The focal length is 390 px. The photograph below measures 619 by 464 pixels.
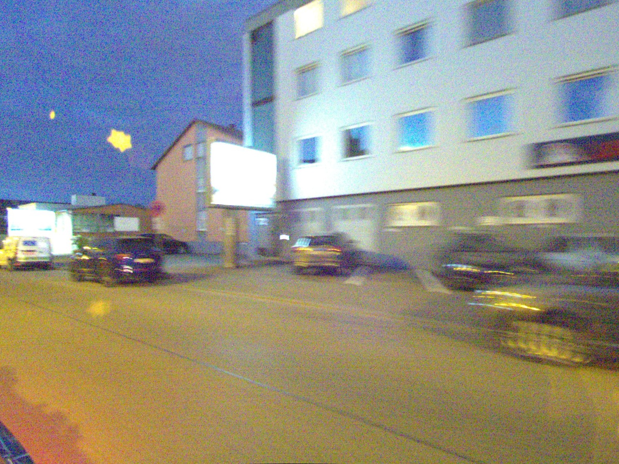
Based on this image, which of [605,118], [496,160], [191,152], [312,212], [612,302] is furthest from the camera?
[191,152]

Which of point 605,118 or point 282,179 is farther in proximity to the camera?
point 282,179

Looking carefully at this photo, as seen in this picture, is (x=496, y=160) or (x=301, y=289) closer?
(x=301, y=289)

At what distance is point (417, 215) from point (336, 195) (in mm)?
3919

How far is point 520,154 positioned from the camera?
12.9 metres

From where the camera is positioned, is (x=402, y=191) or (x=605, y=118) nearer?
(x=605, y=118)

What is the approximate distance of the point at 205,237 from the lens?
1207 inches

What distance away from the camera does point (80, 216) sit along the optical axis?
44.6 meters

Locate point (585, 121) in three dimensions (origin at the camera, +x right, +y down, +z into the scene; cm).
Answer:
(826, -319, 1183)

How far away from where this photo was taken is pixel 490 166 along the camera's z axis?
44.1ft

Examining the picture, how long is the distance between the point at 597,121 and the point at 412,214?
637 cm

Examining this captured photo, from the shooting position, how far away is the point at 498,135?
524 inches

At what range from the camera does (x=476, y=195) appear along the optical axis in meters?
14.0

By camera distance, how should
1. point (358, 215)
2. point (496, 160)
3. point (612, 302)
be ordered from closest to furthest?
1. point (612, 302)
2. point (496, 160)
3. point (358, 215)

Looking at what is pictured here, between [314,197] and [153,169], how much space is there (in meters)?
23.0

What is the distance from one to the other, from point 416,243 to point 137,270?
10261 millimetres

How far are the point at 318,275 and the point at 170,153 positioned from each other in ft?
84.0

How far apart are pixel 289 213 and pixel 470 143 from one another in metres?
9.03

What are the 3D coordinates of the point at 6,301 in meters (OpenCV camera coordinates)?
(-7.08, 1.58, 8.78)

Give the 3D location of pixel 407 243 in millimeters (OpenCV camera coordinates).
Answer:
(3889, 445, 15574)

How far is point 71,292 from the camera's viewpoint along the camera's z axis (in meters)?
10.5

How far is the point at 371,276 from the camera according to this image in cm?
1269

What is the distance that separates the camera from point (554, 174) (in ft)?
40.9
